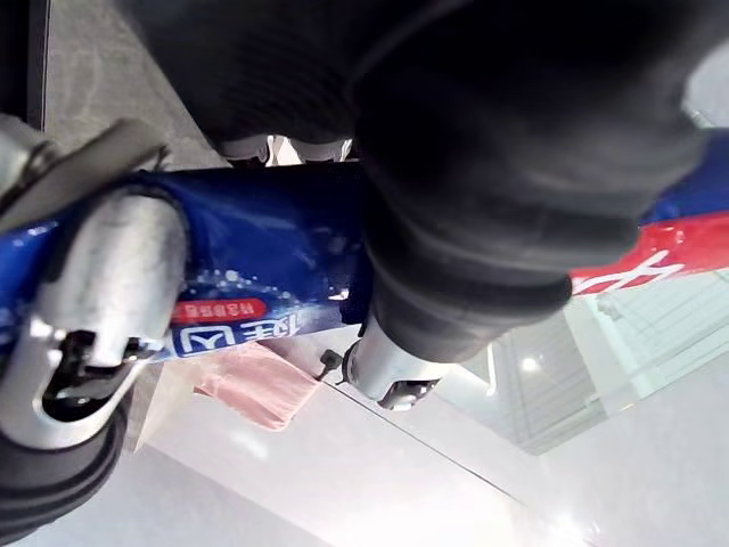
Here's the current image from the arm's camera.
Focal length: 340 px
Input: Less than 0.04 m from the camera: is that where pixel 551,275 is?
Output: nope
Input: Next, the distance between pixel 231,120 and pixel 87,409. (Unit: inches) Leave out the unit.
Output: 2.8
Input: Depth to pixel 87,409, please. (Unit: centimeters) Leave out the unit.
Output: 5.4
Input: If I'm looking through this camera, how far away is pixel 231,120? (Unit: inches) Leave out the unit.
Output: 3.5
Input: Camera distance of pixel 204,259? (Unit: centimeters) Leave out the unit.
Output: 5.5
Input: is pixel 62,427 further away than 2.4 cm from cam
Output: yep
